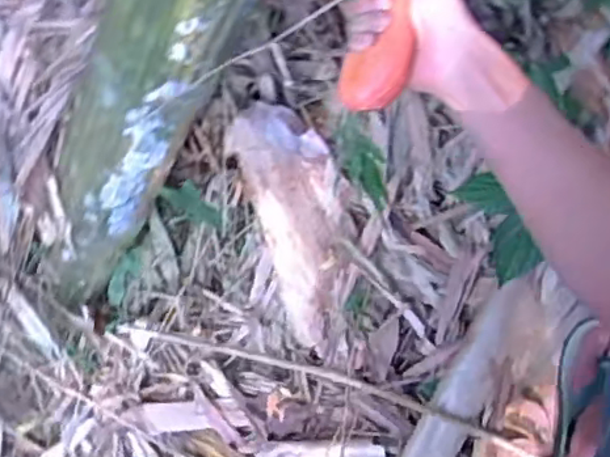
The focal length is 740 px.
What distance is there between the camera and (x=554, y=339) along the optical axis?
41.47 inches

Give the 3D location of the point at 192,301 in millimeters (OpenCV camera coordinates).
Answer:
(-177, 115, 1160)

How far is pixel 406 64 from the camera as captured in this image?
57.1 cm

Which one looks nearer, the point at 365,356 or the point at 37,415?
the point at 365,356

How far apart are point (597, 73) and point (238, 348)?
0.652 metres

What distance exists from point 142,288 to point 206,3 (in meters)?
0.572

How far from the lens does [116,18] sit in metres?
0.772

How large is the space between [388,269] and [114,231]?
0.389m

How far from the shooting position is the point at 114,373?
118.5cm

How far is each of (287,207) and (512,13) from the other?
16.03 inches

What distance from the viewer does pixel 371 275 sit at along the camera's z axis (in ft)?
3.499

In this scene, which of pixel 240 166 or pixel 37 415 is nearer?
pixel 240 166

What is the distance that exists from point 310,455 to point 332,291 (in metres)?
0.238

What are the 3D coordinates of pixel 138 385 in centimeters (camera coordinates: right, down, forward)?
(-26.5, 25.0, 117.3)

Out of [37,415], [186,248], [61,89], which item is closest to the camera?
[61,89]

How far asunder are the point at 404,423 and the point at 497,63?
622mm

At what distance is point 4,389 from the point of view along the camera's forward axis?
4.154 ft

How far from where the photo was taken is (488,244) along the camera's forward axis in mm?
1049

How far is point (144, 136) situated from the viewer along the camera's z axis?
0.864 metres

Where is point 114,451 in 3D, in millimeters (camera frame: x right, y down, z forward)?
(-321, 377, 1248)

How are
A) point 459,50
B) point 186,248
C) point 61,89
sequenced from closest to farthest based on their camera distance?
point 459,50
point 61,89
point 186,248

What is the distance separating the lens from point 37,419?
4.215 feet

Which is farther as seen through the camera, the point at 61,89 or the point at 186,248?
the point at 186,248
